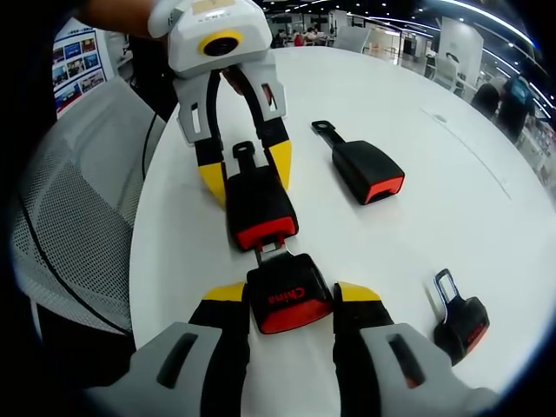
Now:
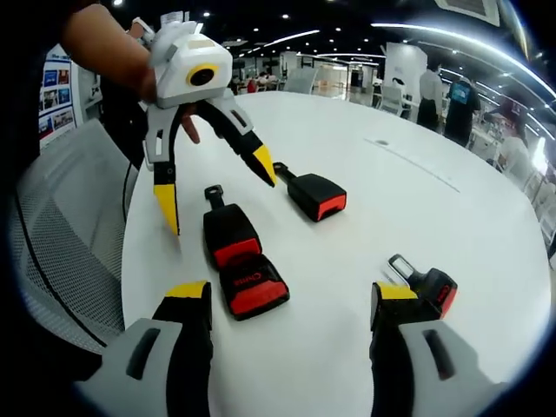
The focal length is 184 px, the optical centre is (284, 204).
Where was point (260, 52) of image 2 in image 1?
[307, 9]
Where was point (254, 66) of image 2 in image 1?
[301, 22]
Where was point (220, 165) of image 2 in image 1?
hidden
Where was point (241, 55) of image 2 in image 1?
[288, 10]
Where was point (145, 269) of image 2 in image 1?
[156, 238]
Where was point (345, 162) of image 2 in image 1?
[401, 131]
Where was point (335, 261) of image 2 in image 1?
[376, 261]
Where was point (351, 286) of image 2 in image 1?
[386, 297]
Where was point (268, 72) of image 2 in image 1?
[317, 28]
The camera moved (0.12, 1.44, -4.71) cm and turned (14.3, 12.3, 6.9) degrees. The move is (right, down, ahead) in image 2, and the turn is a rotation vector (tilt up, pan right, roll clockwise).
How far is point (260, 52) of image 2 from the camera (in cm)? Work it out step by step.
Match in image 1: (307, 9)
Lens distortion: too large to triangulate
Estimated depth ≈ 526.7 cm
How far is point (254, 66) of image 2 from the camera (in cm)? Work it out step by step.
Match in image 1: (301, 22)
Lens distortion: too large to triangulate
Estimated depth ≈ 537.2 cm
